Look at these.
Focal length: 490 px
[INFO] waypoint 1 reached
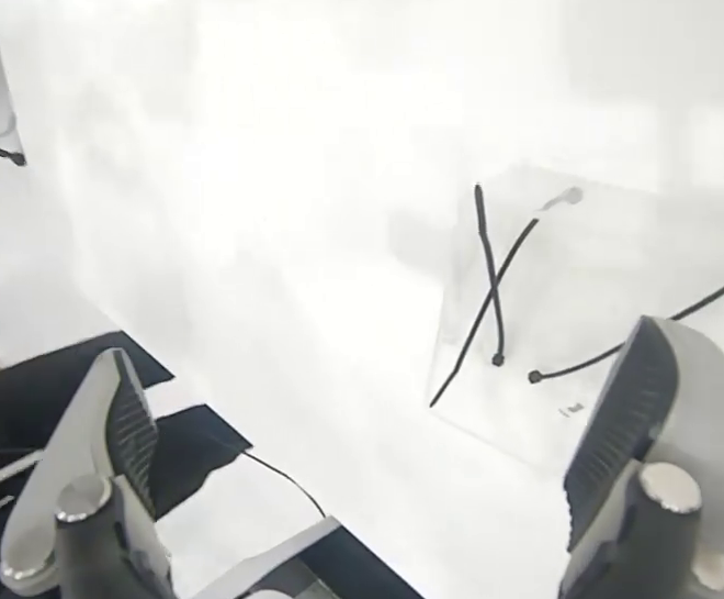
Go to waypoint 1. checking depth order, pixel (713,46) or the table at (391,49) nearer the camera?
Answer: pixel (713,46)
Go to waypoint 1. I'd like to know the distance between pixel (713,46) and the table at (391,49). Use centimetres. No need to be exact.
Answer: approx. 10 centimetres
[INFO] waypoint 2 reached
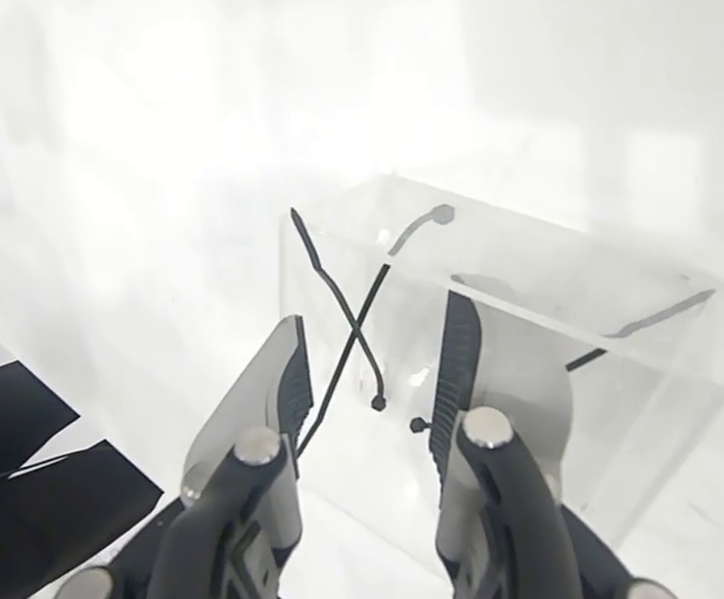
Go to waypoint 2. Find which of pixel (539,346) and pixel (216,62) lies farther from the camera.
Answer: pixel (216,62)
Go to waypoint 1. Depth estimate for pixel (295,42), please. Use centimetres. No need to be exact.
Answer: approx. 21 centimetres
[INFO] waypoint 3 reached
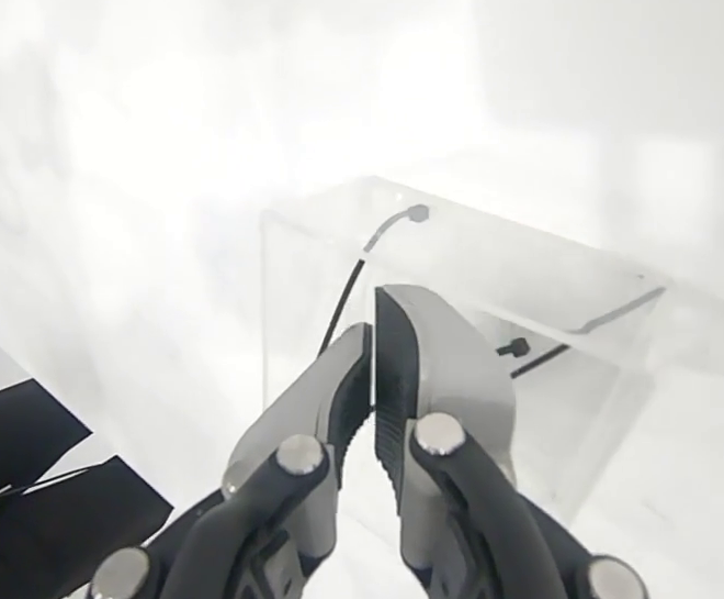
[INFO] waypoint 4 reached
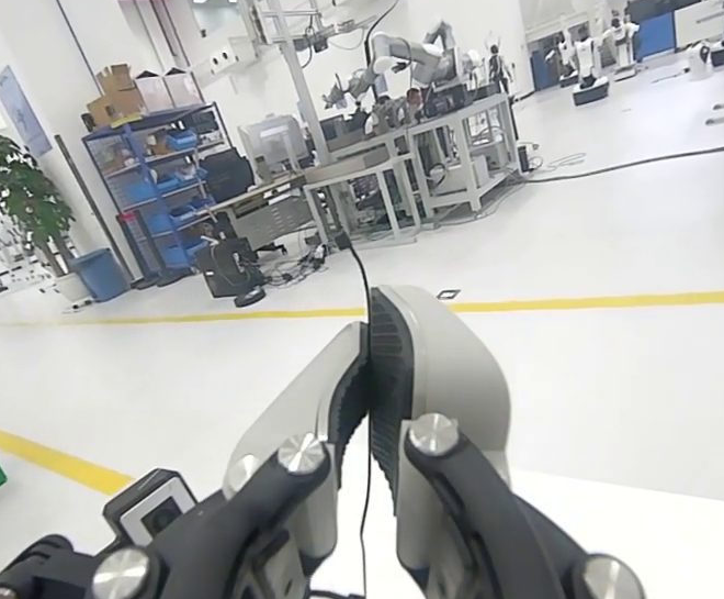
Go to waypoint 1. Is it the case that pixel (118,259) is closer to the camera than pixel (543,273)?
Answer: no
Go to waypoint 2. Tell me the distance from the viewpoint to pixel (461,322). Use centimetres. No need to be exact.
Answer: approx. 10 centimetres
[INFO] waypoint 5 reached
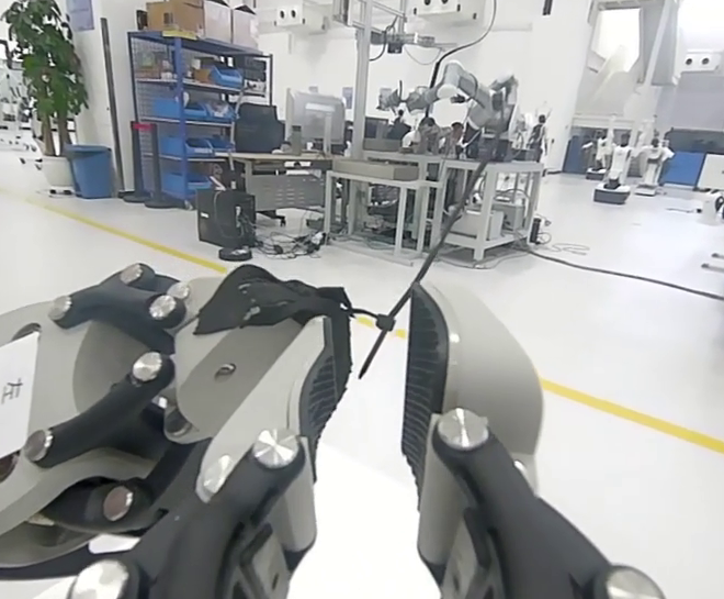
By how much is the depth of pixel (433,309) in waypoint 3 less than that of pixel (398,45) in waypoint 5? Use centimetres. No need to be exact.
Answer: 428 centimetres
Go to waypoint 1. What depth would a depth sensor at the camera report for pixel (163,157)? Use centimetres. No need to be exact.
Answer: approx. 31 centimetres
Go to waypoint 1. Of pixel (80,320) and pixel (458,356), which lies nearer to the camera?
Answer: pixel (458,356)
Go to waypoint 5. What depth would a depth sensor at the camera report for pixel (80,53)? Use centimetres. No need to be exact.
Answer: approx. 469 centimetres
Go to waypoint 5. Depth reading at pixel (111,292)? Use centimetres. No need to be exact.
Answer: approx. 14 centimetres
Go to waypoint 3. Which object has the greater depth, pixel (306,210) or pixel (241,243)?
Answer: pixel (241,243)
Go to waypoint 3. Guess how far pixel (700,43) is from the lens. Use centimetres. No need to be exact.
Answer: approx. 9 centimetres
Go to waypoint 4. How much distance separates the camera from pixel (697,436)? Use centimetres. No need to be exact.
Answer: approx. 127 centimetres
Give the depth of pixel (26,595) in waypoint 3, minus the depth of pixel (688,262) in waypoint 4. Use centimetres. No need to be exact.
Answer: -141 centimetres
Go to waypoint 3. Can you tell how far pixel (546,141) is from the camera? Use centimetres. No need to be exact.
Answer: approx. 12 centimetres
